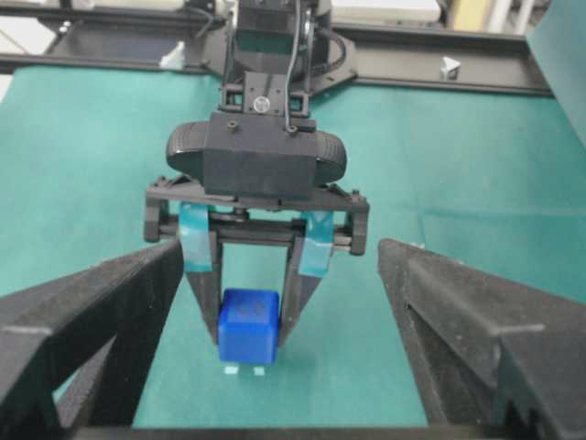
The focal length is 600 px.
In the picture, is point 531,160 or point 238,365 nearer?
point 238,365

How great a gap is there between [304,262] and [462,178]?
350mm

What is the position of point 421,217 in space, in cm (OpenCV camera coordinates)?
(12.9, -1.1, 57.5)

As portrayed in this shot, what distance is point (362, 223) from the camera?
1.078 ft

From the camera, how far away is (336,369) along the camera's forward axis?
439 millimetres

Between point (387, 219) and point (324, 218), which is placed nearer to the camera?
point (324, 218)

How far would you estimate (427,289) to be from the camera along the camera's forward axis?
118 mm

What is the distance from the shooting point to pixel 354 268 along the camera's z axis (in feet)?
1.70

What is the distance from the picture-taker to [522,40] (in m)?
0.83

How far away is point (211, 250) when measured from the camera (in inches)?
12.87

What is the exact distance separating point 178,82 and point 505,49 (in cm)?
45.9

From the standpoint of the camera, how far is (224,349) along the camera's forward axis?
36.6cm

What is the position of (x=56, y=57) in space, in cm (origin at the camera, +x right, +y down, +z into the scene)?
(-27.9, -20.6, 71.7)

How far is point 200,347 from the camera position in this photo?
440 millimetres

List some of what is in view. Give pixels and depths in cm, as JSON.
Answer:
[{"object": "block", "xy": [248, 326], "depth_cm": 35.5}]

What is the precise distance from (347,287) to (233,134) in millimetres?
258

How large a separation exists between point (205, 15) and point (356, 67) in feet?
0.74
